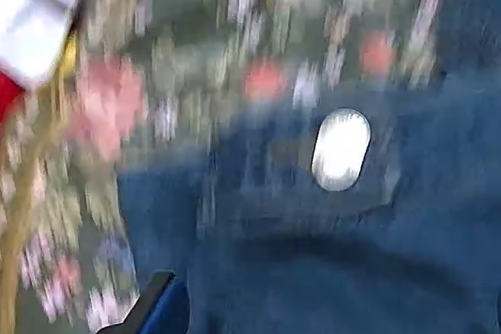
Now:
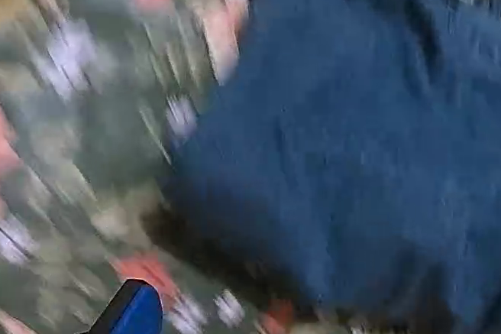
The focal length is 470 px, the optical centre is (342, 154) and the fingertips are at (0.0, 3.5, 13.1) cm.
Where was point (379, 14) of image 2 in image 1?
[280, 267]
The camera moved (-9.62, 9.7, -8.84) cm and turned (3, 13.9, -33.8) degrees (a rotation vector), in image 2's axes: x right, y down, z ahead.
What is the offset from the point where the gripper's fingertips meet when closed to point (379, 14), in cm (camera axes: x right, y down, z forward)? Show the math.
In image 1: (280, 267)
Lens distortion: small
Corrected for the turn = (280, 267) rotated by (-3, -13.9, 33.8) degrees = (96, 208)
Shift in x = 96 − 379 = -283 px
Pixels from centre = 96 − 342 = -246 px
Depth = (focal length × move right − pixels from centre × move ahead) / shift = (470 × (-9.62) − (-246) × (-8.84)) / (-283) = (-4521.4 − 2174.64) / (-283) = -6696.04 / (-283) = 23.7 cm
Right of the camera ≈ 2.0 cm
Down from the camera ≈ -7.3 cm
From the fingertips = (right, down, depth) − fingertips = (2.0, -7.3, 23.7) − (0.0, 3.5, 13.1) = (2.0, -10.8, 10.6) cm
Would closing now pinch that exact spot? no
